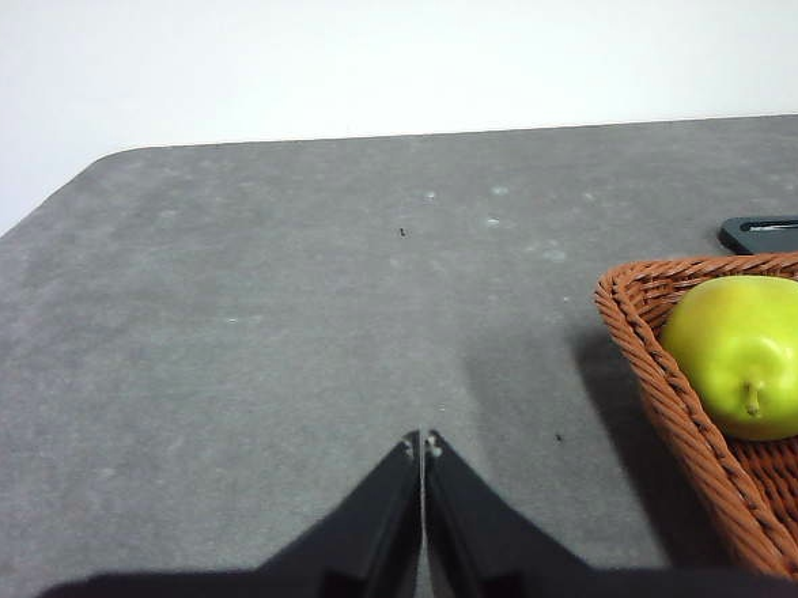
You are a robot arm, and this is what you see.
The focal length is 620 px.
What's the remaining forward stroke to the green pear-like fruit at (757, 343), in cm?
The green pear-like fruit at (757, 343): 10.3 centimeters.

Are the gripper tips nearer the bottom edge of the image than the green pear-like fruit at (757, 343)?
Yes.

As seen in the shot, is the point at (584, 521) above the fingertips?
No.

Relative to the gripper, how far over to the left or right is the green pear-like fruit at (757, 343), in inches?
Looks like 5.0 inches to the right.

